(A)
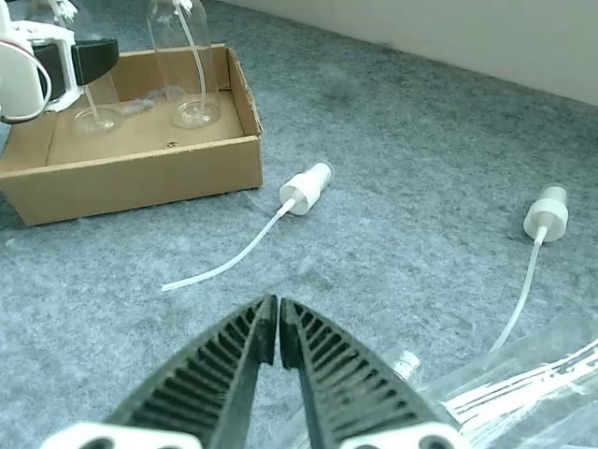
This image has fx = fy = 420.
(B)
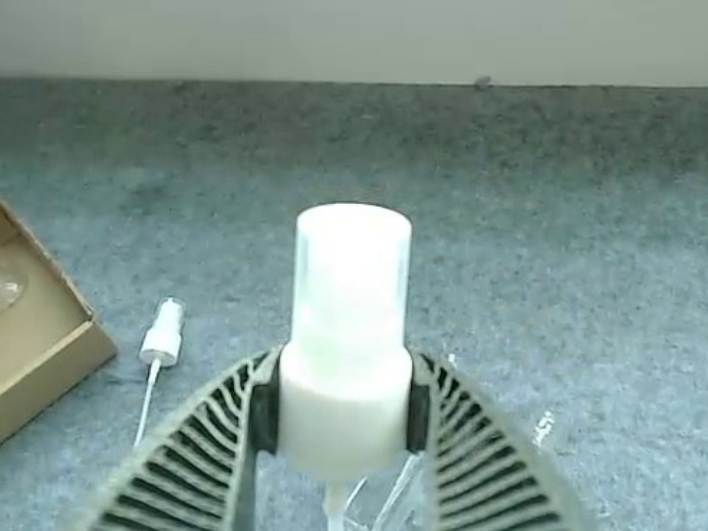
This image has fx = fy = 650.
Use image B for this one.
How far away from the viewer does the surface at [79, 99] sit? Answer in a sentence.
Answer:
The camera is 576mm from the surface at [79, 99].
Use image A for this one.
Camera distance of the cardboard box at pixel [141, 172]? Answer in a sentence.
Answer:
Its depth is about 255mm.
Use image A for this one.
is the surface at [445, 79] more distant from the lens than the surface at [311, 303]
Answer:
yep
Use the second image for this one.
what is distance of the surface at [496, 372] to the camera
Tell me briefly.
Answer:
Estimated at 396mm.
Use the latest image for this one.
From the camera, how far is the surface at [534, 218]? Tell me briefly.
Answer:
457mm, roughly.
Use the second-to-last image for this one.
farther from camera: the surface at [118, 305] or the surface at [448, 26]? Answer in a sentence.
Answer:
The surface at [448, 26] is farther.
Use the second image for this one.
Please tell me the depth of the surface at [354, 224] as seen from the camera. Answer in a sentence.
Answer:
I'd say 112mm.
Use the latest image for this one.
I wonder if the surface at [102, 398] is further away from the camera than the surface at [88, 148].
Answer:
nope
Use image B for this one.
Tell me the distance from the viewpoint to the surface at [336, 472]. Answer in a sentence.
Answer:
It's 116mm away.
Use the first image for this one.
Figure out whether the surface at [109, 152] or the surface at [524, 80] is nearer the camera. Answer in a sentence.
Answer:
That's the surface at [109, 152].
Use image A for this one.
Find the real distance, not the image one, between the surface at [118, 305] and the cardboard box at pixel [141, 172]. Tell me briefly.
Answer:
Roughly 80mm in a straight line.
